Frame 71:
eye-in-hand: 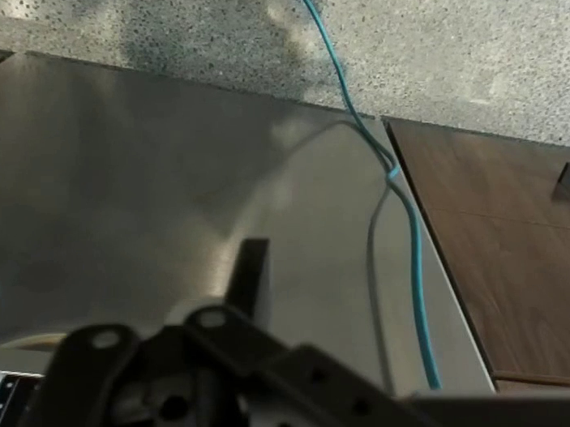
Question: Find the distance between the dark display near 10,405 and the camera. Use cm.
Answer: 37.1cm

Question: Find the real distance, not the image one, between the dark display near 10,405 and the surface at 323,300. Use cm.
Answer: 26.4cm

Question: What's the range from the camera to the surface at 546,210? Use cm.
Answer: 80.3cm

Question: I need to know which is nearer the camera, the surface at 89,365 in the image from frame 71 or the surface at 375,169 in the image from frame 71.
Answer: the surface at 89,365 in the image from frame 71

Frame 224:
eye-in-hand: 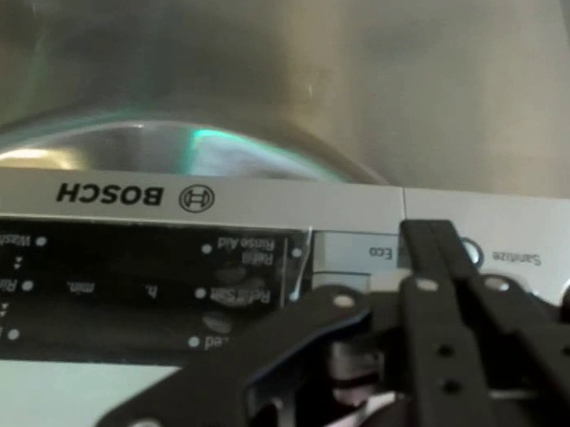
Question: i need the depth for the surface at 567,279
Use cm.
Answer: 18.7cm

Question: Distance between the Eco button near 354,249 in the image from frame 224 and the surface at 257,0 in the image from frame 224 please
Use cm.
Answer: 17.3cm

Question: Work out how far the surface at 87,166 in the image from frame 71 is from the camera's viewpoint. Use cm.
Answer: 67.8cm

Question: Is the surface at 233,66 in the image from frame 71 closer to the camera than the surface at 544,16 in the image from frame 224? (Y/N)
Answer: N

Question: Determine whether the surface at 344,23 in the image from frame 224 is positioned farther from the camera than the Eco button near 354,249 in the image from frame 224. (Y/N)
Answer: Y

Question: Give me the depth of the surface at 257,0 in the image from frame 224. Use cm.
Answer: 30.8cm

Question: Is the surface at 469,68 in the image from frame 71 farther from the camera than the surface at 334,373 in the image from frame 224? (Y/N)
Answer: Y

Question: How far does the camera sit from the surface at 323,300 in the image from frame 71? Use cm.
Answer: 53.8cm

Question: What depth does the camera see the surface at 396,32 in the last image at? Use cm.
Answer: 29.2cm

